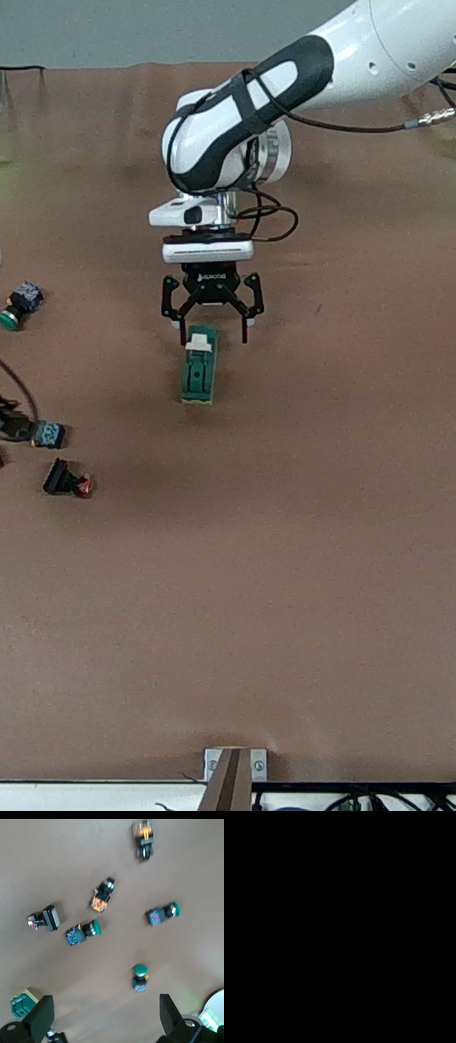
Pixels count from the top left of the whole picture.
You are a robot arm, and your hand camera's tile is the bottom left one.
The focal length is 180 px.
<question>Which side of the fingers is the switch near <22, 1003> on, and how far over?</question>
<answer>22.2cm to the left</answer>
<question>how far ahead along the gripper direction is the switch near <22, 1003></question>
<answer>26.0cm</answer>
